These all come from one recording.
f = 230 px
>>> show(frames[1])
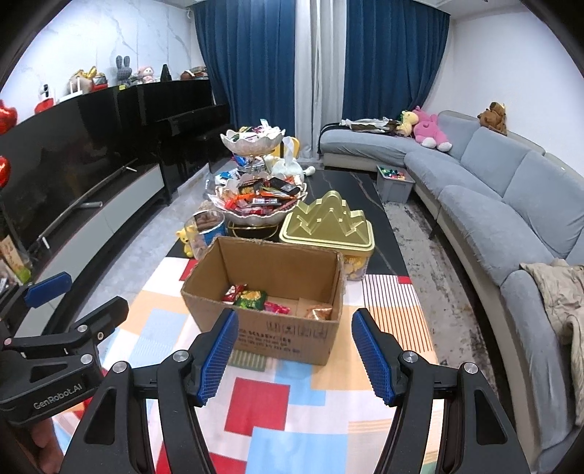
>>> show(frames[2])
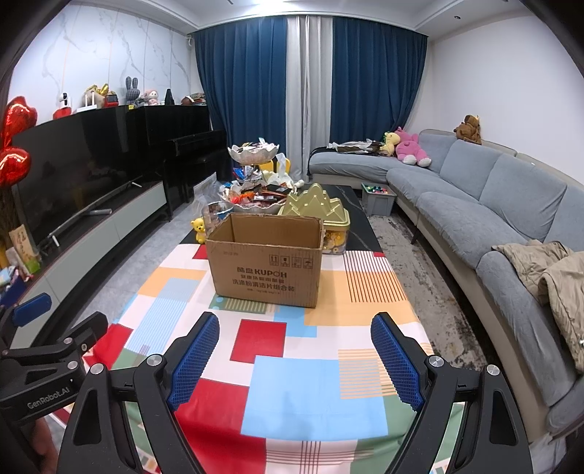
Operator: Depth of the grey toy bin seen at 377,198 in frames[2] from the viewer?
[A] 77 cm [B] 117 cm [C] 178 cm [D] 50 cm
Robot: [C] 178 cm
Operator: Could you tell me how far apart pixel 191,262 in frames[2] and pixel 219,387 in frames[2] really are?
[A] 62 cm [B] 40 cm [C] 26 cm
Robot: [B] 40 cm
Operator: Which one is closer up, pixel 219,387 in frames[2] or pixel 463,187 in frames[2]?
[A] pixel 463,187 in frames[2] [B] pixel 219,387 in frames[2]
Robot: [B] pixel 219,387 in frames[2]
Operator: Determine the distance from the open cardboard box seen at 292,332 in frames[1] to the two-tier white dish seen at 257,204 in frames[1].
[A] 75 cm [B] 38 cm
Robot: [B] 38 cm
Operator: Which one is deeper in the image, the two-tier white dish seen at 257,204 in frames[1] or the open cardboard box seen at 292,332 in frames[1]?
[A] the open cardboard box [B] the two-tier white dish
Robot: [B] the two-tier white dish
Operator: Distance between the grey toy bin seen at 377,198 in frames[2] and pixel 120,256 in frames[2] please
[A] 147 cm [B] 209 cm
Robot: [B] 209 cm
